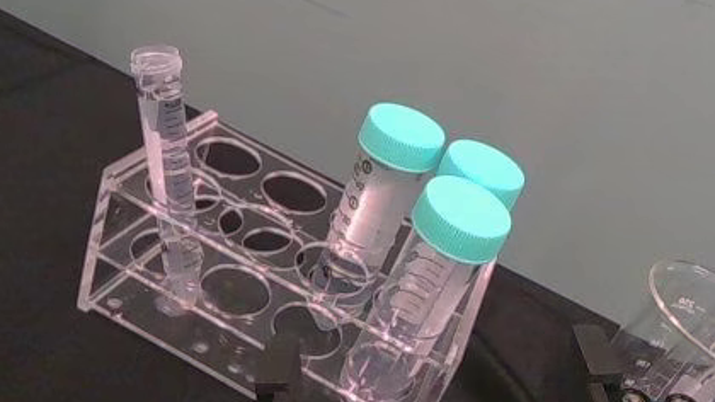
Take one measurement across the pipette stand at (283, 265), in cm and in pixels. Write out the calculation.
Real span ≈ 9.8 cm
Opposite edges: (219, 380), (331, 181)
Span in pixels = sqrt((331 - 219)^2 + (380 - 181)^2) = 228 px
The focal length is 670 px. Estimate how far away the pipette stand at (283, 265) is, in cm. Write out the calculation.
Distance from the camera = focal length * real span / span in pixels = 670 * 9.8 / 228 = 28.8 cm
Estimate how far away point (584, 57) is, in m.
0.719
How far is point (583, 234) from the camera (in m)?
0.795
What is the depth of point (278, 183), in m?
0.319
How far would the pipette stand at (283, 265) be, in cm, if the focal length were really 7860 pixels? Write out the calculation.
Distance from the camera = focal length * real span / span in pixels = 7860 * 9.8 / 228 = 337.8 cm
